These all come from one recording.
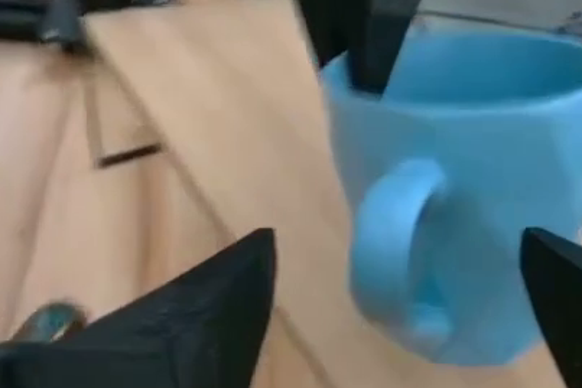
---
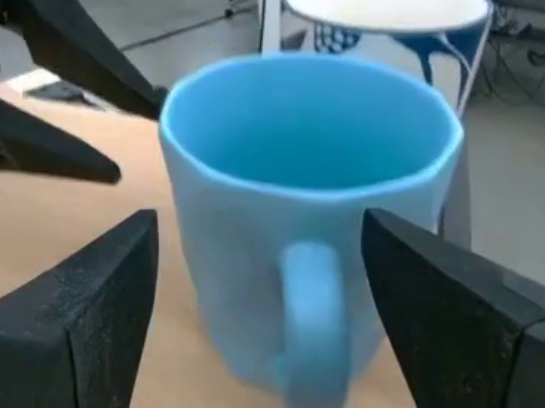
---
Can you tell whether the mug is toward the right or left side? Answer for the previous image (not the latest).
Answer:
Right
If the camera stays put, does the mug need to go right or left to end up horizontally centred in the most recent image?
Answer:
Left
